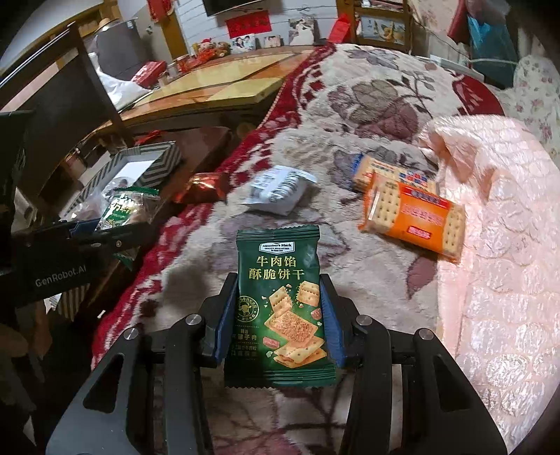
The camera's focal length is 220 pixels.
distance from camera to the dark green cracker pack @ (280, 308)?
The camera is 0.101 m from the dark green cracker pack @ (280, 308).
